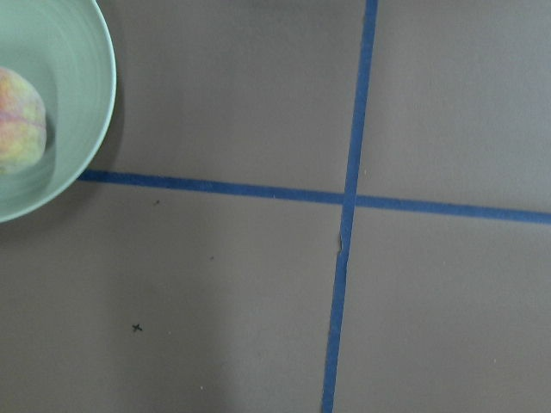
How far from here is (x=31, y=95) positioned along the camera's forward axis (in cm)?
27.7

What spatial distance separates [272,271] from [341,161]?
10.9 centimetres

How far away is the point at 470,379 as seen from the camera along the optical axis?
0.347 m

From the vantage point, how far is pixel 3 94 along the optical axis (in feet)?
0.844

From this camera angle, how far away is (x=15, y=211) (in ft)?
0.967

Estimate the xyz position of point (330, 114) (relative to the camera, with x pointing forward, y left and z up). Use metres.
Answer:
(0.332, -0.045, 0.076)

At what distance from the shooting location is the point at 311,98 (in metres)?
0.331

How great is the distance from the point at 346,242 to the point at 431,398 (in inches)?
6.19

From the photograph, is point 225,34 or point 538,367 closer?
point 225,34

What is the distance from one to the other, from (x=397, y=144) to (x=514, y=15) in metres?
0.148

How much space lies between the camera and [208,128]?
328mm

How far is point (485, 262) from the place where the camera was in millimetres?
343

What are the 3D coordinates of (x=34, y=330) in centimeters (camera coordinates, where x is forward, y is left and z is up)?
(32.9, 20.1, -10.4)

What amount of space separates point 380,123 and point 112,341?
0.949ft

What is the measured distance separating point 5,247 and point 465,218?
1.261ft

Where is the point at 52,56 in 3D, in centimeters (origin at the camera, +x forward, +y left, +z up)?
(31.1, 17.5, 11.7)

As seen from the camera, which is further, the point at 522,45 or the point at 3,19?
the point at 522,45

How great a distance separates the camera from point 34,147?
0.925 feet

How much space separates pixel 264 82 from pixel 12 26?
7.99 inches

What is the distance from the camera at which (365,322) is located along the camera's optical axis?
0.341 metres
